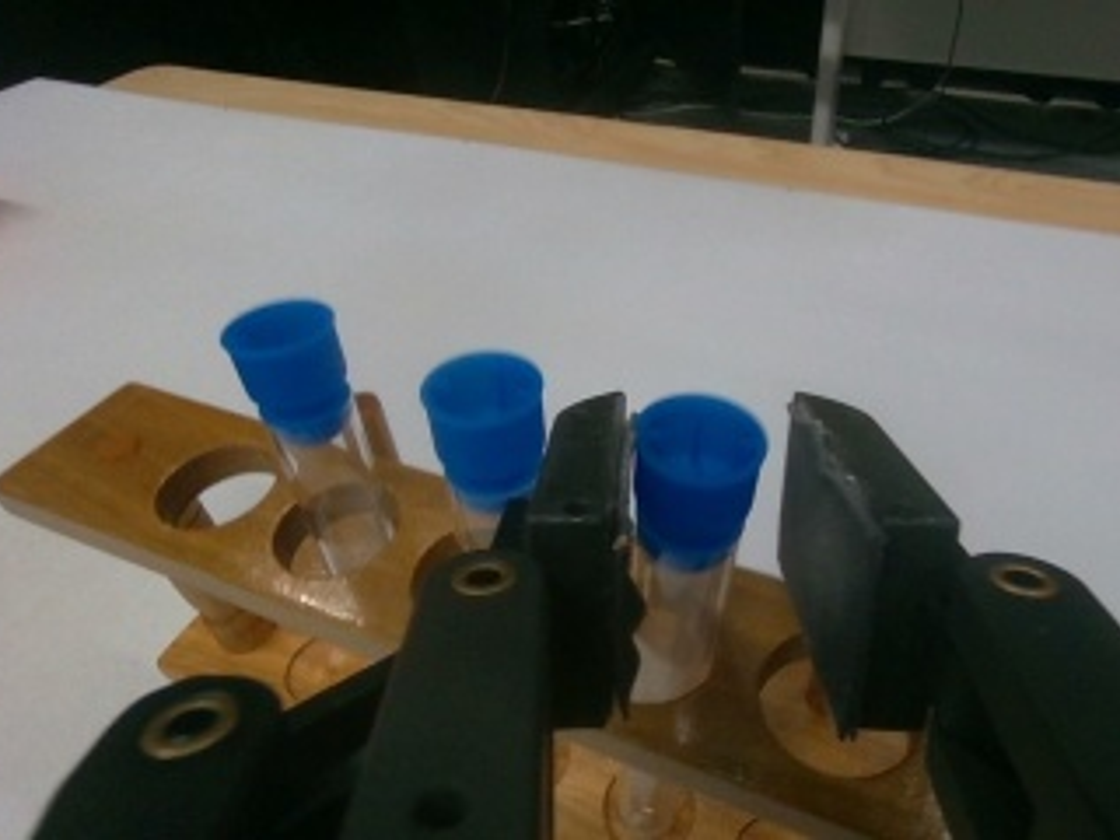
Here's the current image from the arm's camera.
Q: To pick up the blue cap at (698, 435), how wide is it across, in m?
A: 0.013 m
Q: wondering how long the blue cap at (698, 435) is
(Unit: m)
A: 0.020 m
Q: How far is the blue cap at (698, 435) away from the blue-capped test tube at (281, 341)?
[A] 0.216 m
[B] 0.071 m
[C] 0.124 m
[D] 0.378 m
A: [B] 0.071 m
